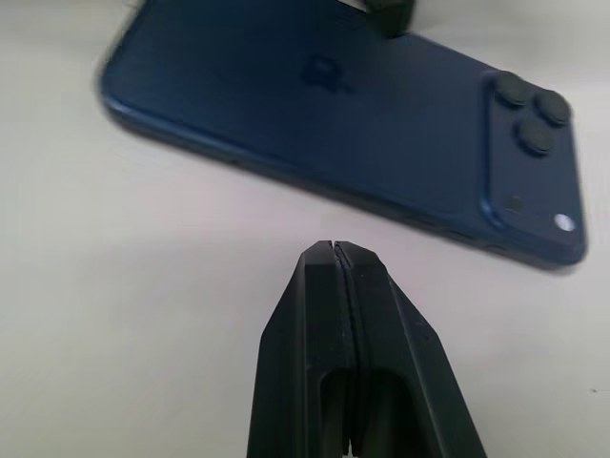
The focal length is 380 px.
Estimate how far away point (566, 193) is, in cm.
15.6
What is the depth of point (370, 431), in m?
0.061
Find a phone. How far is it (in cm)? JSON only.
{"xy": [498, 169], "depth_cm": 15.0}
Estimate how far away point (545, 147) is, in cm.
15.9
